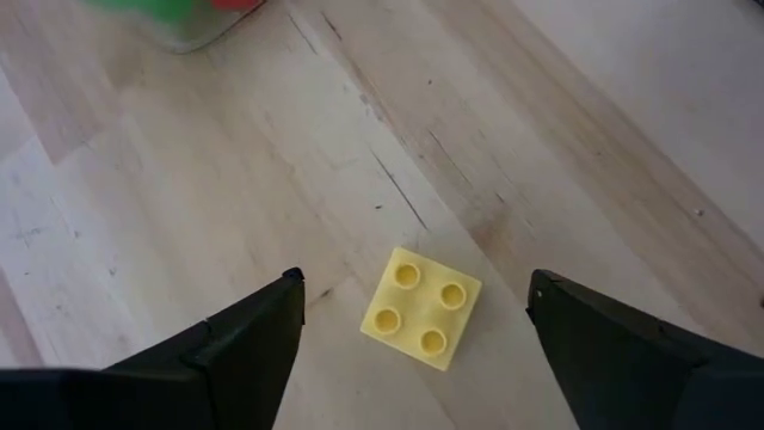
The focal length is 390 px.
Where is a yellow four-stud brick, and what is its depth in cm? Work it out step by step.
Pixel: (420, 309)
Edges: (376, 289), (464, 327)
Span in pixels = √((464 − 376)² + (327 − 289)²) = 96 px
Actual span ≈ 3.3 cm
Distance = focal length × actual span / span in pixels = 390 × 3.3 / 96 = 13.4 cm
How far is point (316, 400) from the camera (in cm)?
14.4
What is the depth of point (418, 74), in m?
0.156
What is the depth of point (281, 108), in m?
0.163
